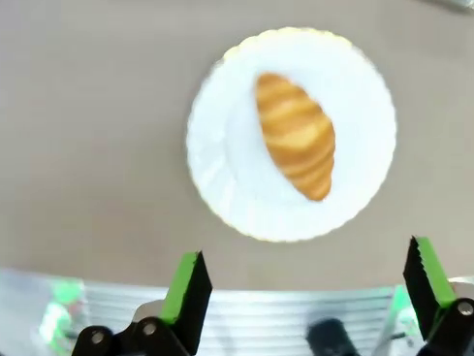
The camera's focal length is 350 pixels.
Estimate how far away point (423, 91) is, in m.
0.390
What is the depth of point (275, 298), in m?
0.590
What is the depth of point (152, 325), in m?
0.089
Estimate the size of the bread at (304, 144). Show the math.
Physical size ~ 13.7 cm
Endpoints: (268, 72), (328, 192)
Size in the image = sqrt((328 - 268)**2 + (192 - 72)**2) = 134 px
